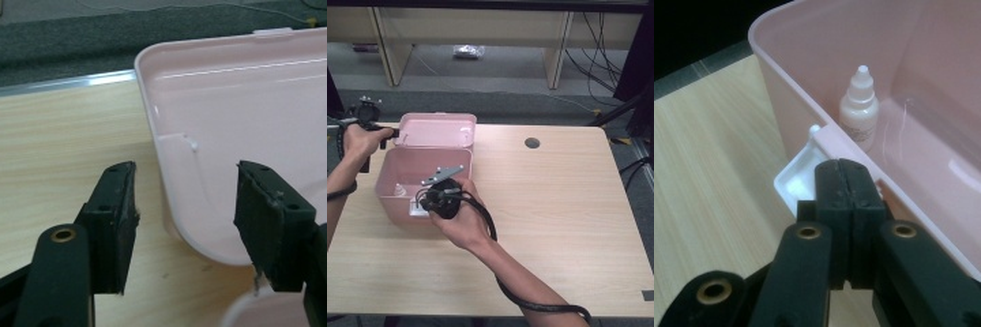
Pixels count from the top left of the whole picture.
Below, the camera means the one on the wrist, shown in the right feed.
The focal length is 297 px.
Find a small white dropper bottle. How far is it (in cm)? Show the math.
Pixel: (858, 105)
Endpoints: (839, 103), (878, 103)
Apparent size = 878 - 839 = 39 px
True size ≈ 2.8 cm
Distance = focal length × true size / apparent size = 297 × 2.8 / 39 = 21.3 cm
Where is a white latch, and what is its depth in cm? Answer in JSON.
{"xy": [796, 179], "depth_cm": 13.6}
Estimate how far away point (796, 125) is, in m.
0.165
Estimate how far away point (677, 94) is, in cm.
32.9
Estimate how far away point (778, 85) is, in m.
0.151
